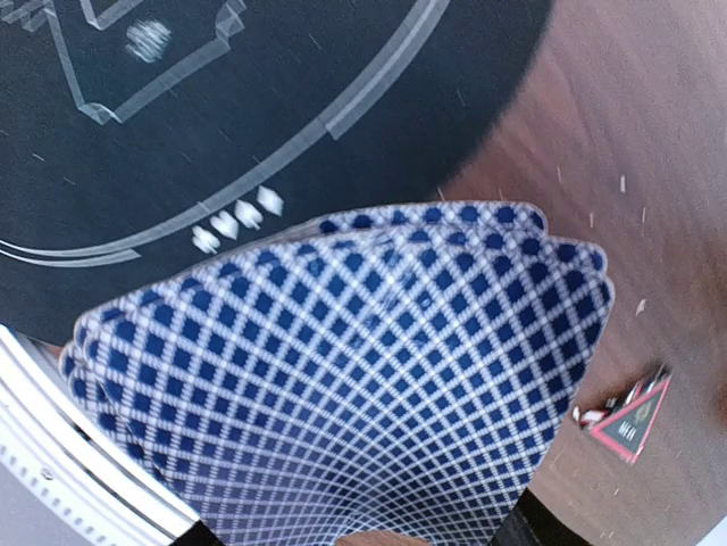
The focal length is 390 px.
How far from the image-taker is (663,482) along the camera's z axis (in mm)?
210

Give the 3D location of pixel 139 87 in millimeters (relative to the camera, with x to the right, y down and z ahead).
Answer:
(-98, -78, 132)

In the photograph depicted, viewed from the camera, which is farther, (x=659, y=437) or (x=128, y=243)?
(x=659, y=437)

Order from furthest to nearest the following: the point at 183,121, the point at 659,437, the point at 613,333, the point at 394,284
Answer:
the point at 659,437 > the point at 613,333 > the point at 183,121 > the point at 394,284

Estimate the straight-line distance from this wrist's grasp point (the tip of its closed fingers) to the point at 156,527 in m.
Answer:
0.208

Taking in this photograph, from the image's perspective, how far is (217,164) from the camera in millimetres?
142

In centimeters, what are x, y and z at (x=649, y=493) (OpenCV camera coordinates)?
(21.9, 17.5, 21.1)

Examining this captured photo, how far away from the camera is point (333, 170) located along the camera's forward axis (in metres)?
0.146

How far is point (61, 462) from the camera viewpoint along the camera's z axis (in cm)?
17.5

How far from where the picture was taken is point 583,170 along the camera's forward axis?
0.153 m

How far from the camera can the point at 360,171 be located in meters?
0.147

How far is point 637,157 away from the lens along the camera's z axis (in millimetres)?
152

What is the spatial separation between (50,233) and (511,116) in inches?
8.65

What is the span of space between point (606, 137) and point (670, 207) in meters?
0.058

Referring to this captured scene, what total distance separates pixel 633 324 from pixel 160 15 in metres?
0.274

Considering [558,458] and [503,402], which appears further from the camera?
[558,458]

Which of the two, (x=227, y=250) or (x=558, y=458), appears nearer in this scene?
(x=227, y=250)

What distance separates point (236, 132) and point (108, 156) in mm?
62

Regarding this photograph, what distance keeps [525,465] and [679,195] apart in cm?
19.0

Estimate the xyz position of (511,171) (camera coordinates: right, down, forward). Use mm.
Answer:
(60, -41, 152)

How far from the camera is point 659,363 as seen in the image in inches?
7.11

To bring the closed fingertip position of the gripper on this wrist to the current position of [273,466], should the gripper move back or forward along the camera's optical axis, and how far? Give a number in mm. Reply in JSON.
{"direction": "back", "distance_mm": 40}

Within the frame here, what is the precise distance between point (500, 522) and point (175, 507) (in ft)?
0.699

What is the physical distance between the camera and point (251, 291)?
42mm

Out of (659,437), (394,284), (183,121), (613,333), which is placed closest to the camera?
(394,284)

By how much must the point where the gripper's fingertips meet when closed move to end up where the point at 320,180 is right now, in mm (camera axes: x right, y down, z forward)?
(-20, -89, 55)

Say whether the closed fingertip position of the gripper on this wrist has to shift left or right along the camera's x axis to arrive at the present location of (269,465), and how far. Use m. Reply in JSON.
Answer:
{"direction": "left", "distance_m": 0.016}
